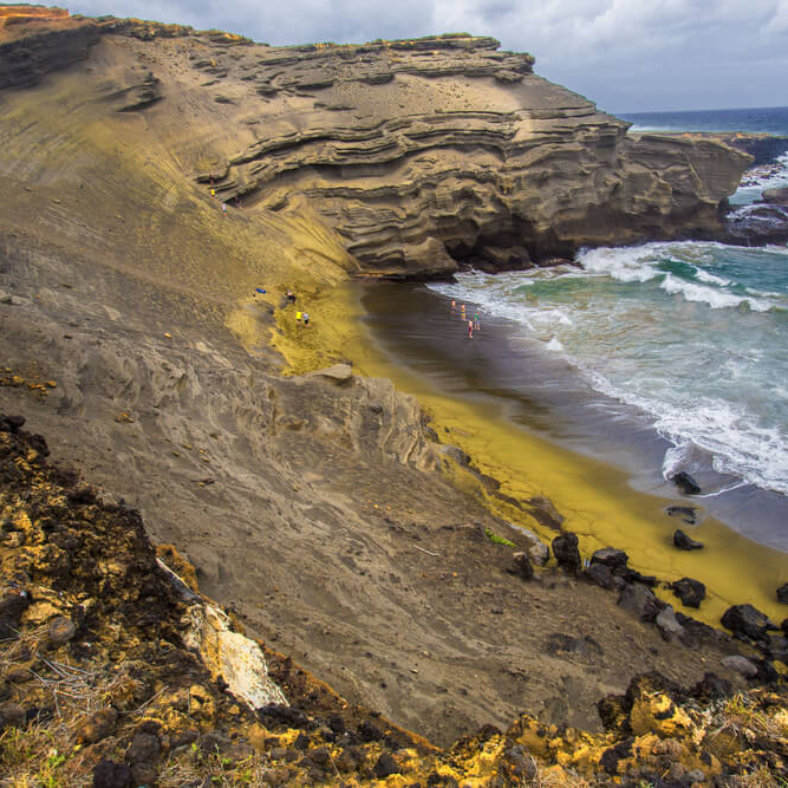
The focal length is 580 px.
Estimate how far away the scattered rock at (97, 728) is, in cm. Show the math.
Opposite edges: (77, 736), (118, 714)
True size ≈ 24.1 cm
Size in pixels = √((118 - 77)² + (736 - 714)²) = 47 px
Depth = focal length × true size / size in pixels = 580 × 24.1 / 47 = 297.4 cm
